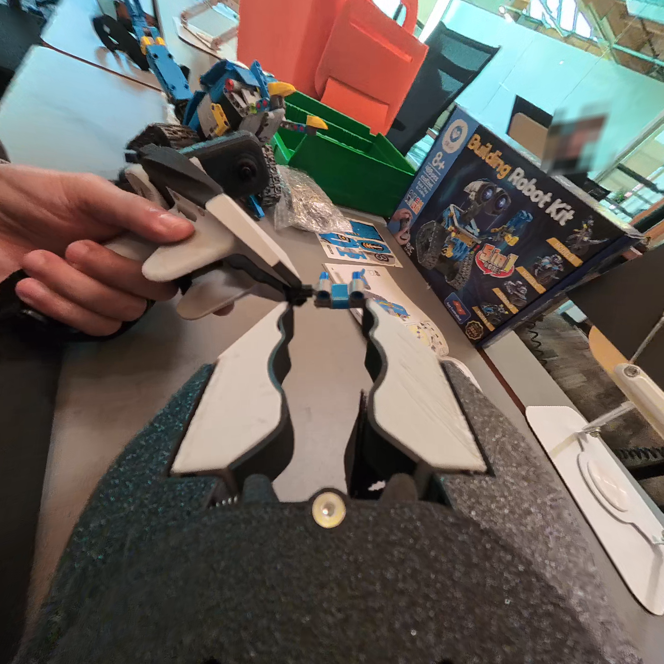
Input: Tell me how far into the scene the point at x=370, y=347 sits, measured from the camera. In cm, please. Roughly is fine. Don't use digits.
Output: Ten centimetres
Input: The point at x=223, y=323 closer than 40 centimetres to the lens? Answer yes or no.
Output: Yes
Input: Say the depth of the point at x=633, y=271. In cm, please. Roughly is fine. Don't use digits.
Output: Thirty-four centimetres
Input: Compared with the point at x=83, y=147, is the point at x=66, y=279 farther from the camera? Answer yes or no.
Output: No
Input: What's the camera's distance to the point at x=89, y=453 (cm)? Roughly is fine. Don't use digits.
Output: Seventeen centimetres
